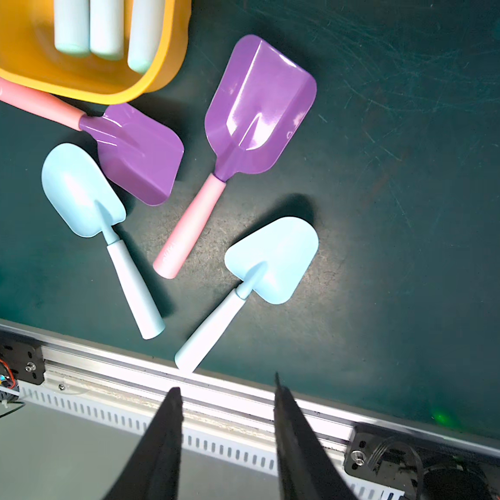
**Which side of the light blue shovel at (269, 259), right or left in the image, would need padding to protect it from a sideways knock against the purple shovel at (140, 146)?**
Left

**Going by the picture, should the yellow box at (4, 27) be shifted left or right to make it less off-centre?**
Right

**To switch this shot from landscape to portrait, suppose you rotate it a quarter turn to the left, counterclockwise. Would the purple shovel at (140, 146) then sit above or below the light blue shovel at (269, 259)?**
Below

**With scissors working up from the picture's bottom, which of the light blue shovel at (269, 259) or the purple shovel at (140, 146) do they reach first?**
The light blue shovel

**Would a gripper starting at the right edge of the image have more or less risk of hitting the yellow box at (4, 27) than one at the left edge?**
Less

